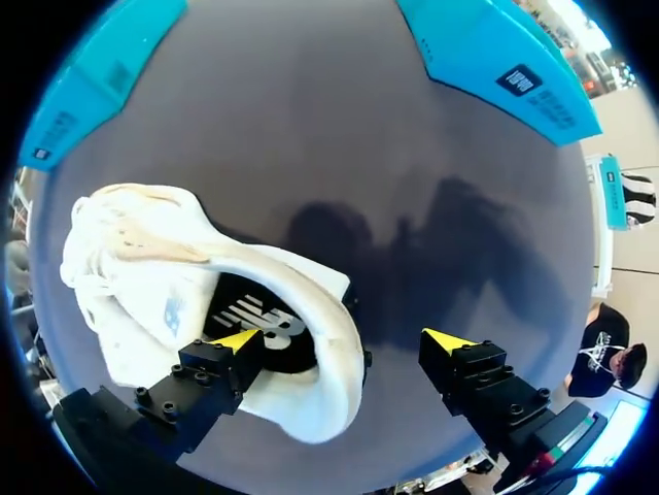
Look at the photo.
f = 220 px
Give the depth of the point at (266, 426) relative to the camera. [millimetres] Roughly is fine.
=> 174
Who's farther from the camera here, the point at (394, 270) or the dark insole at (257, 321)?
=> point at (394, 270)
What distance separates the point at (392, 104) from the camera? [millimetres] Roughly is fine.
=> 179
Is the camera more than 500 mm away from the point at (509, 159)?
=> nope
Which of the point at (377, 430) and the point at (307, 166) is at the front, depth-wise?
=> point at (307, 166)
